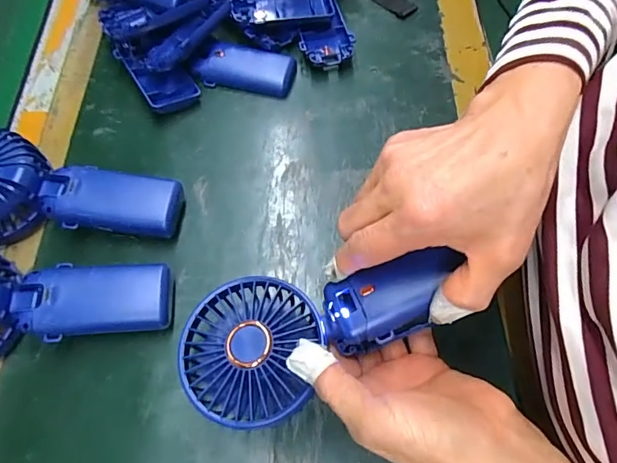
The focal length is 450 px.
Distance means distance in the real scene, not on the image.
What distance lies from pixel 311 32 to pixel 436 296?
299mm

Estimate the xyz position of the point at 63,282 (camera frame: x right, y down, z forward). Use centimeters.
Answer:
(-15.7, 3.3, 29.1)

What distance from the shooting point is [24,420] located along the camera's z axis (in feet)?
0.942

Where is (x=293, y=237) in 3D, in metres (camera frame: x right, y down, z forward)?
(-0.012, 0.004, 0.343)

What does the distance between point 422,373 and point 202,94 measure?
29.4 cm

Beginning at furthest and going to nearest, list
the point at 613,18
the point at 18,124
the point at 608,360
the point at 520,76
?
the point at 18,124
the point at 613,18
the point at 520,76
the point at 608,360

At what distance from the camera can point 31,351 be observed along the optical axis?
30.6 cm

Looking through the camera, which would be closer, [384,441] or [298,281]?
[384,441]

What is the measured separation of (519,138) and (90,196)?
0.917 ft

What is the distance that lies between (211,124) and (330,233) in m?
0.144

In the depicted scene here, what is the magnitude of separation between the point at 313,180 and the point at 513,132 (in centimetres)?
18.1

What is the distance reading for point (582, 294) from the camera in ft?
0.711

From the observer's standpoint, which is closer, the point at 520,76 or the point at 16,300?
the point at 520,76

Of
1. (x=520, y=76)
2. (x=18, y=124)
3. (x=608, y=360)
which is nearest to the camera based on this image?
(x=608, y=360)

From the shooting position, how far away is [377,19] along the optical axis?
17.65 inches

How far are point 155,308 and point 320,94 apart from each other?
0.234 metres

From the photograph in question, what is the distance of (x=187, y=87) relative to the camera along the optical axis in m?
0.398

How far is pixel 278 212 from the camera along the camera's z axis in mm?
352

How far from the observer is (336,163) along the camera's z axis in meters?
0.373

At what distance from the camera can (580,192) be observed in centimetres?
23.0

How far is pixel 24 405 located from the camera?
291 millimetres

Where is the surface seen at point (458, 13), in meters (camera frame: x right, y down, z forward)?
(0.151, -0.220, 0.448)

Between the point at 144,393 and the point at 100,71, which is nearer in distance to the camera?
the point at 144,393
